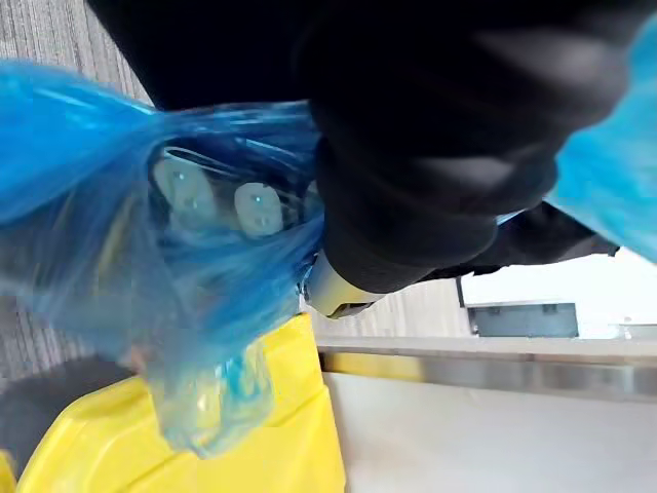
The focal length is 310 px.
Is the spot at (337, 134) less than 10 centimetres out from the lens? True or false? true
How far is the spot at (426, 376) from me, looking through this camera? Answer in cm. Write numbers in words. thirty-six centimetres
How far off is the spot at (337, 134) from the spot at (340, 406)? Answer in cm. Write numbers in words. forty-three centimetres
Hey, which is nearer the camera, the spot at (572, 364) or the spot at (159, 236)? the spot at (159, 236)
How far from the spot at (159, 236) is the spot at (426, 376)? Answer in cm. Write numbers in words. thirty-three centimetres
What's the spatial distance between the spot at (572, 364) and the spot at (497, 173)? Answer in cm. Write numbers in words. thirty centimetres
